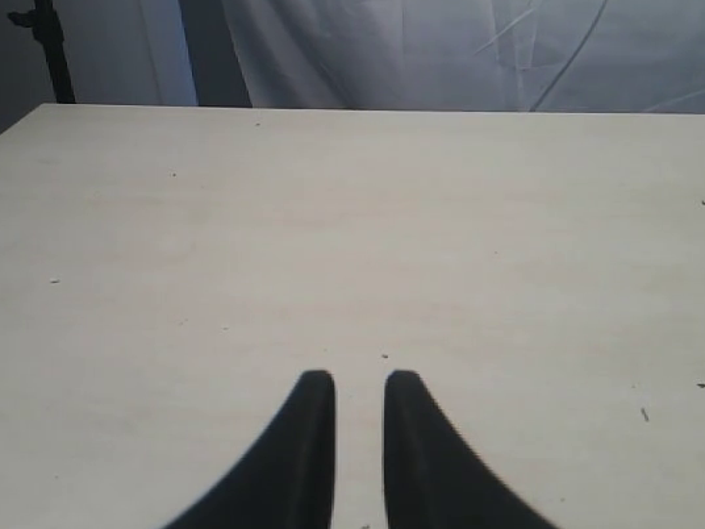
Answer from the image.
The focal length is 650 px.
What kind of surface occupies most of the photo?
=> A pale, wood-like tabletop
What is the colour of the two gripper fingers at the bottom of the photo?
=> Black
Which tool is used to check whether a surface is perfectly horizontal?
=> A spirit level
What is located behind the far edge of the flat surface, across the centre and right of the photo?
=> A grey, creased sheet of material hangs behind the far edge.
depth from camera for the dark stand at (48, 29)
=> 76.4 centimeters.
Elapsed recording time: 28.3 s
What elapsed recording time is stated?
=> The stated elapsed recording time is 28.3 s.
